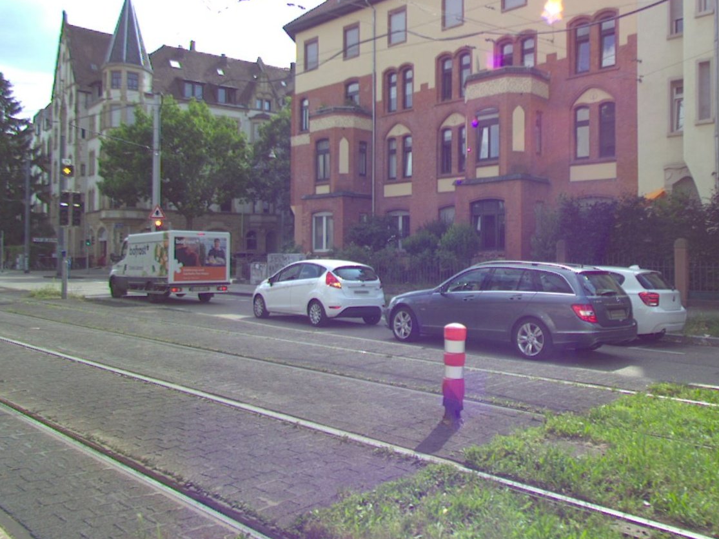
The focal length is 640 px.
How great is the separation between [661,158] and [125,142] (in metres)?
38.6

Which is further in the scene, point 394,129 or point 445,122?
point 394,129

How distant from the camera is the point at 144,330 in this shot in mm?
12744

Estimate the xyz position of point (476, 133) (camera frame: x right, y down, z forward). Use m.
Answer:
(4.84, -5.44, 25.89)

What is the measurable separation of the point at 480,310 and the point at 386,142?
23.7m

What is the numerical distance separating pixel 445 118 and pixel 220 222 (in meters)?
39.7

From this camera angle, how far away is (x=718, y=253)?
15470mm

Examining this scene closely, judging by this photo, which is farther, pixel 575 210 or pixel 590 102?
pixel 590 102

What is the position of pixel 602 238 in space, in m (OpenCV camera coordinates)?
(6.92, -0.85, 17.64)

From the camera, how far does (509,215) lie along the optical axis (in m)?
24.5

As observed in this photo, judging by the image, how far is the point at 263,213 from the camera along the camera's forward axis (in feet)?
219

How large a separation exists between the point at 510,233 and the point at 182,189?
105ft

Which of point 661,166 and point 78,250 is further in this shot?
point 78,250

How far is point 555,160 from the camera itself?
2519 cm

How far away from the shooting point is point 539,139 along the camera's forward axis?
2541 cm

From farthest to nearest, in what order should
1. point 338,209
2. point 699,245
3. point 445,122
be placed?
1. point 338,209
2. point 445,122
3. point 699,245

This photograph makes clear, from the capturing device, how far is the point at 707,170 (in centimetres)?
1927

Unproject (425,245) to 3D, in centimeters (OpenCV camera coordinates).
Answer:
(269, -94, 2547)

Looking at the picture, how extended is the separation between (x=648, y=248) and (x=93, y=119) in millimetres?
60476

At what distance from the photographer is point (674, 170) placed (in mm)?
21467

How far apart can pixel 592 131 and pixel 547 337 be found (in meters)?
21.6

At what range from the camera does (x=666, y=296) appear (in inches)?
432

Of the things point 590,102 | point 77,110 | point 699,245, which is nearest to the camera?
point 699,245
